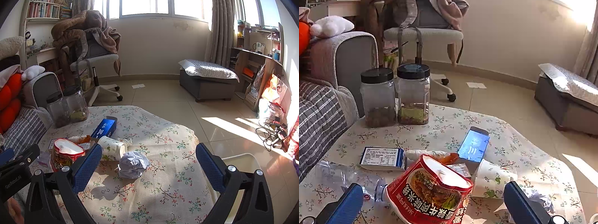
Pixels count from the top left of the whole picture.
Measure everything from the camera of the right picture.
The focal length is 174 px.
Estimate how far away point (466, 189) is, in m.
0.225
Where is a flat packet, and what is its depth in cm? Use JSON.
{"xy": [380, 157], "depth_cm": 37.1}
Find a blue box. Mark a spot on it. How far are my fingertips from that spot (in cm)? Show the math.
Where the fingertips would meet: at (433, 182), depth ≈ 13.1 cm
Blue box: at (473, 144), depth ≈ 38.9 cm
Ahead = object depth - fingertip depth = 38.9 - 13.1 = 25.8 cm
Right of the fingertips ≈ 9.1 cm
Down from the fingertips ≈ -1.8 cm
Total distance = √(ahead² + right² + down²) = √(25.8² + 9.1² + (-1.8)²) = 27.4 cm
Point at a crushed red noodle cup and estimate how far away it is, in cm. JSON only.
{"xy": [433, 198], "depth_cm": 22.0}
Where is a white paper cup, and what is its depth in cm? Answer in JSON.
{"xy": [493, 179], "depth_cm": 30.0}
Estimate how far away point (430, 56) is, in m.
1.760
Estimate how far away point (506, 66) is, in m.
1.593
